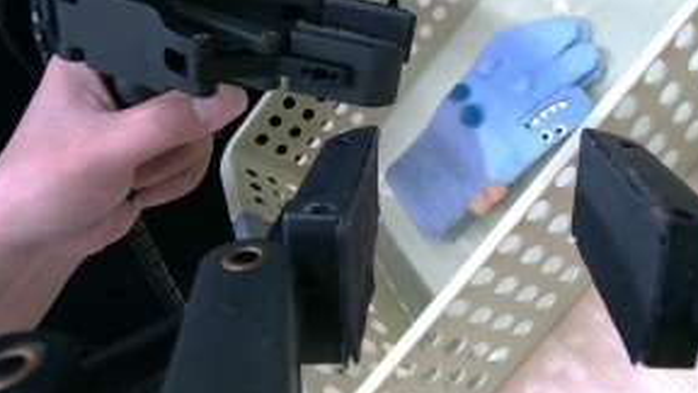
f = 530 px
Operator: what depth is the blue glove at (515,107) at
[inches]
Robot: 10.6 in
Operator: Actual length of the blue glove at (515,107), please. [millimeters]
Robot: 134 mm
